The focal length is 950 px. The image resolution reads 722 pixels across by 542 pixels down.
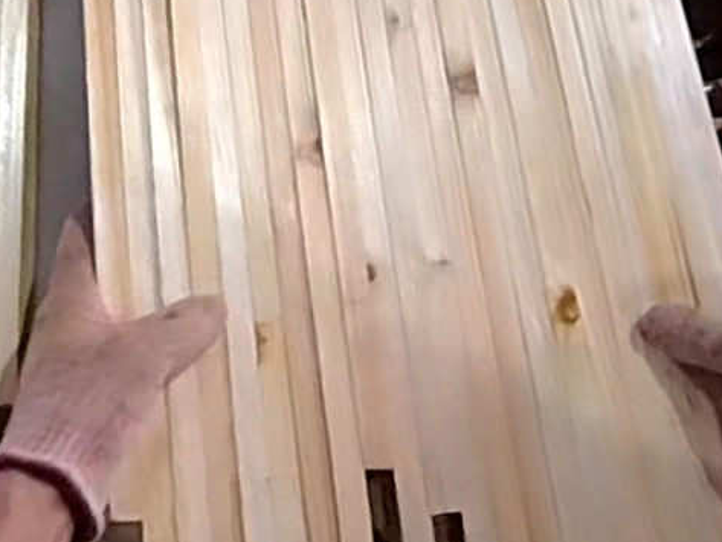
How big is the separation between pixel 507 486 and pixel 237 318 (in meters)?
0.17

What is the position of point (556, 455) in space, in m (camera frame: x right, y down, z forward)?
(0.101, 0.097, 0.522)

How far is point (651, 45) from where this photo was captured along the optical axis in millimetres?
590

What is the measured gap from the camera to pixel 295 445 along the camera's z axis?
0.50 meters

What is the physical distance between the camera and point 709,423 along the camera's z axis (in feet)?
1.75

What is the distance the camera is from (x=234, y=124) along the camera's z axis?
21.58 inches

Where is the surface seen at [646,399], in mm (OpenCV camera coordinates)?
(151, 68, 533)

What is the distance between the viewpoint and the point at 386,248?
541 millimetres

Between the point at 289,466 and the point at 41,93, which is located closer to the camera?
the point at 289,466

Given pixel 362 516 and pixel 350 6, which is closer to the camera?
pixel 362 516

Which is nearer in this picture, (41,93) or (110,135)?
(110,135)

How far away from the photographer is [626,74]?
23.00 inches

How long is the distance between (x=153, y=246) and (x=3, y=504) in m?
0.16

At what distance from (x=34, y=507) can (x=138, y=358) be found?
8.4 centimetres

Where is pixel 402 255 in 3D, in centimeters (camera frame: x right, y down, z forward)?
(2.2, -0.9, 54.1)

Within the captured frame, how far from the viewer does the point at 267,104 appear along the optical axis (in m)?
0.56

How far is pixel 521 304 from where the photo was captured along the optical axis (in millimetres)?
543

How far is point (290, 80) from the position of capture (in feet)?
1.85

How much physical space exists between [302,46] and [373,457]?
0.811 ft

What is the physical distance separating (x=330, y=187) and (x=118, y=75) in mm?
141

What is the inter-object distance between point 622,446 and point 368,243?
17.2 cm
